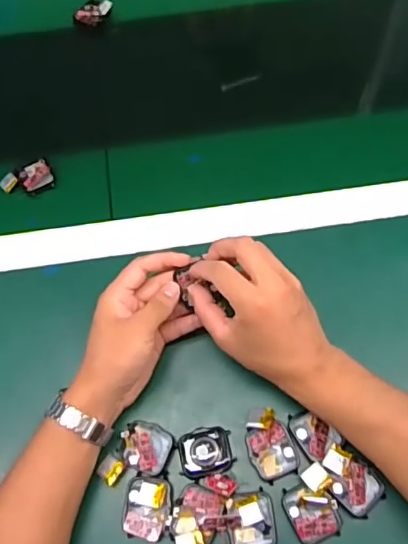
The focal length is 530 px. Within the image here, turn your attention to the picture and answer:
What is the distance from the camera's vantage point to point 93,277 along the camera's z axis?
1.788ft

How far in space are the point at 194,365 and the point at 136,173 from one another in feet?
0.771

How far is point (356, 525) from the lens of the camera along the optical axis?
0.424 metres

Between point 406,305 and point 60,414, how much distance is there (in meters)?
0.327

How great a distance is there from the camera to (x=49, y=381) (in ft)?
1.670

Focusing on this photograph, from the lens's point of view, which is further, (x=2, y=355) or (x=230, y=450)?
(x=2, y=355)

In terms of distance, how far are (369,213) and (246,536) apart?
33.0cm

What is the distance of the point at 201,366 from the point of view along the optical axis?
0.495 m

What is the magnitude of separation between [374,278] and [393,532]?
221mm

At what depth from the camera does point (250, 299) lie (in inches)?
15.69

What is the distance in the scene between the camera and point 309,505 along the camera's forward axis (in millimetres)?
424

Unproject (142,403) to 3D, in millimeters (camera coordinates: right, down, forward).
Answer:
(-54, 117, 475)

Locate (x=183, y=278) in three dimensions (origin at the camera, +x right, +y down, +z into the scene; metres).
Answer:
(-0.017, 0.006, 0.464)

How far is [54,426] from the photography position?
41.8cm

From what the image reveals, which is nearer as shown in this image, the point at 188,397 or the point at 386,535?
the point at 386,535

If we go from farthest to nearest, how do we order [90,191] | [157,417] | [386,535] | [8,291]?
[90,191] → [8,291] → [157,417] → [386,535]

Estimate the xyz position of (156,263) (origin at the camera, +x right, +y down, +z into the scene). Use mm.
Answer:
(-40, -8, 457)

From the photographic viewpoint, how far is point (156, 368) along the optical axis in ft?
1.609

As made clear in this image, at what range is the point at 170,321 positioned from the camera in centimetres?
48.0

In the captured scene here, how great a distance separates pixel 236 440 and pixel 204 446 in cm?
3.0

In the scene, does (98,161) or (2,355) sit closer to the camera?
(2,355)

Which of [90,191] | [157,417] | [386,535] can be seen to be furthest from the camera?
[90,191]

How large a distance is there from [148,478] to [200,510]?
0.050 m
